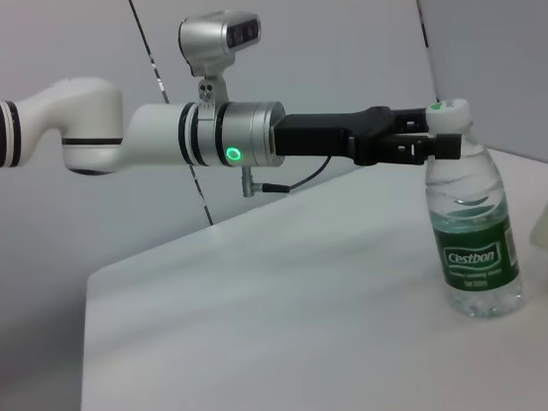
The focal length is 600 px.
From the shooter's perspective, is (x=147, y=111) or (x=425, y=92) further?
(x=425, y=92)

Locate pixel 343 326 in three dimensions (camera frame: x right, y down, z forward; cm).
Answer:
(6.4, 11.1, 55.5)

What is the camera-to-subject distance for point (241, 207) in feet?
3.05

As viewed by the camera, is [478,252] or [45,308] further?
[45,308]

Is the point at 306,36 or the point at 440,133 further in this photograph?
the point at 306,36

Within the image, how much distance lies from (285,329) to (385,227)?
0.701 feet

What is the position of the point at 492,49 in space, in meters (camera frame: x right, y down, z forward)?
(0.280, -0.201, 0.779)

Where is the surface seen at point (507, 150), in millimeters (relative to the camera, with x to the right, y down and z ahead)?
(320, -76, 831)

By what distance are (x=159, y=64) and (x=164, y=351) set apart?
41.4 centimetres

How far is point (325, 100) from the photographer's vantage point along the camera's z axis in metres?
0.91

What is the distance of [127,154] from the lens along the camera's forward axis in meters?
0.54

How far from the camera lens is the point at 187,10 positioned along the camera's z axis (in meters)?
0.82

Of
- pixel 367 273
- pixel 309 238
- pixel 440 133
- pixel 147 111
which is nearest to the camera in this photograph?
pixel 440 133

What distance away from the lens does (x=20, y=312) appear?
0.87 metres

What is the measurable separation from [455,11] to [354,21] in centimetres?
14.2

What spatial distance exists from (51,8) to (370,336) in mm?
579

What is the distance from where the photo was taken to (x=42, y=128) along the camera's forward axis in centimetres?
51.6

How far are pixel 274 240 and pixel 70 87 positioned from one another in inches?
13.84

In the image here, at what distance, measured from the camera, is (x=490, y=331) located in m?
0.49

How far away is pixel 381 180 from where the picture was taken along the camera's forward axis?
87.9 centimetres

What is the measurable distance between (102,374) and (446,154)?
1.280 ft

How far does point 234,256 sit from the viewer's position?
0.77m

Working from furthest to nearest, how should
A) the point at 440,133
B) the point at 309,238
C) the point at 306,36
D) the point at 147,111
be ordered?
the point at 306,36
the point at 309,238
the point at 147,111
the point at 440,133
